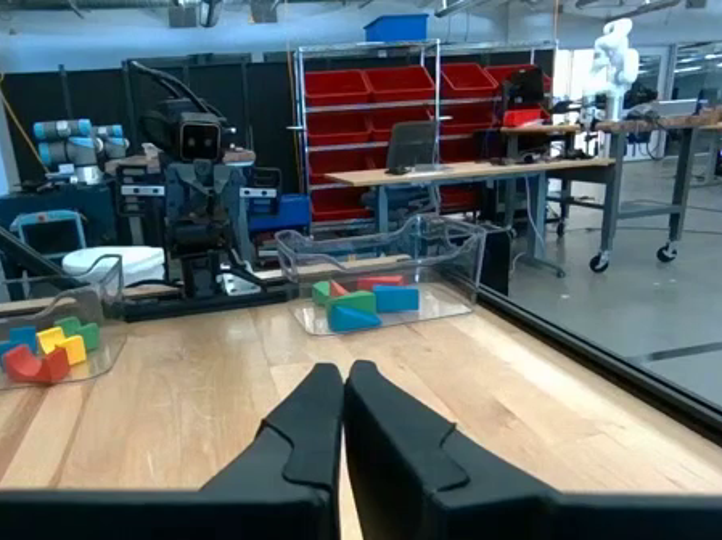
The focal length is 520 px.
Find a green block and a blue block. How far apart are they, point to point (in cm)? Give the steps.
Green block: at (359, 299), depth ≈ 66.9 cm
Blue block: at (397, 298), depth ≈ 68.2 cm
Gap in the image plane ≈ 5.2 cm
Depth gap = 68.2 - 66.9 = 1.3 cm
Distance = sqrt(gap in the image plane^2 + depth gap^2) = sqrt(5.2^2 + 1.3^2) = 5.4 cm
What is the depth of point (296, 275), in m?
0.65
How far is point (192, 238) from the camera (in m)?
0.72
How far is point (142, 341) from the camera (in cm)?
66.9
